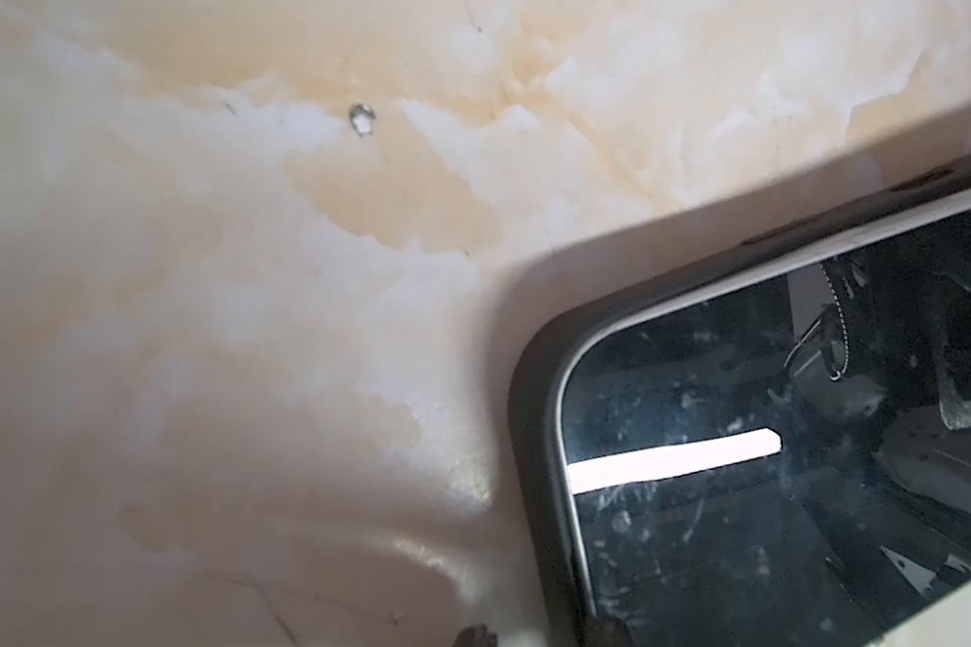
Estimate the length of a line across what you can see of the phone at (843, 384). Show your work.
Real span ≈ 7.7 cm
Edge pixels: (781, 229), (930, 602)
Span in the image = sqrt((930 - 781)^2 + (602 - 229)^2) = 402 px
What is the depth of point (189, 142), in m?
0.077
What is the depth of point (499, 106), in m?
0.095
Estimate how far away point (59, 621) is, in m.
0.075
